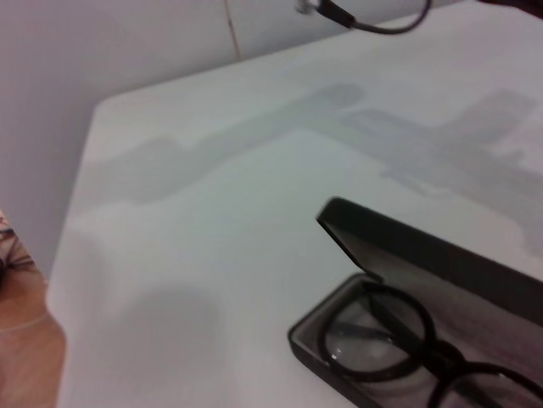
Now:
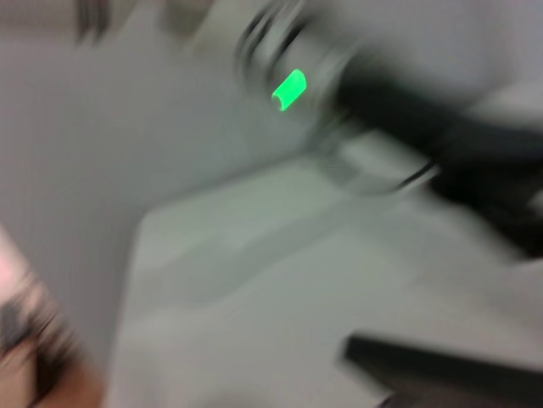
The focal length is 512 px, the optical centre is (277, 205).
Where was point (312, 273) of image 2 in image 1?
[285, 164]
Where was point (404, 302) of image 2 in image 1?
[377, 195]
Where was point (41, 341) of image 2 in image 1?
out of view
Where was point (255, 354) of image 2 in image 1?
[222, 239]
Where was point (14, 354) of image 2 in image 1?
out of view
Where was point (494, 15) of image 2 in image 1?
out of view
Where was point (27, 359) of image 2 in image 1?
out of view
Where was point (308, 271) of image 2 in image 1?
[281, 162]
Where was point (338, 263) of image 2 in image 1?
[312, 156]
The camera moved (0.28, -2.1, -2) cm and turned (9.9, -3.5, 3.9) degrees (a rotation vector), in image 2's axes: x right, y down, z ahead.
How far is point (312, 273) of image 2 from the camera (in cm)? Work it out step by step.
Same point in image 1: (285, 164)
Lens distortion: small
Corrected for the turn = (285, 164) rotated by (-9.9, 3.5, -3.9) degrees = (317, 251)
Shift in y = 251 - 273 = -22 px
Pixels from centre = 251 - 205 = 46 px
Depth = (focal length * move down - pixels from centre * move ahead) / shift = (512 * (-2.1) - 46 * (-2)) / (-22) = (-1075.2 - (-92)) / (-22) = -983.2 / (-22) = 44.7 cm
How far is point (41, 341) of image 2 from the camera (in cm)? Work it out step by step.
Same point in image 1: out of view, so can't triangulate
Depth by eye ~ 157.7 cm
